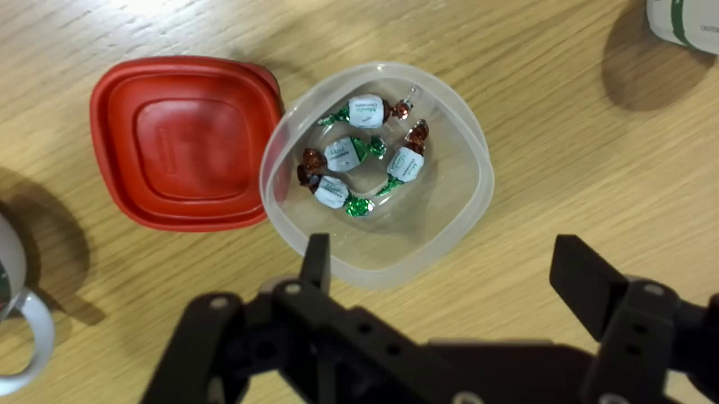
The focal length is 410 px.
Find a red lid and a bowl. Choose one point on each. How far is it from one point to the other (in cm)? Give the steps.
Red lid: pixel (191, 151), depth ≈ 26.3 cm
Bowl: pixel (485, 168), depth ≈ 22.7 cm
Offset in the image plane ≈ 17.7 cm
Depth offset = 26.3 − 22.7 = 3.6 cm
Distance = √(offset in the image plane² + depth offset²) = √(17.7² + 3.6²) = 18.1 cm
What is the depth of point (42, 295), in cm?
29.9
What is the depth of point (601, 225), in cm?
35.3
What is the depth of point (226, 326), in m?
0.10
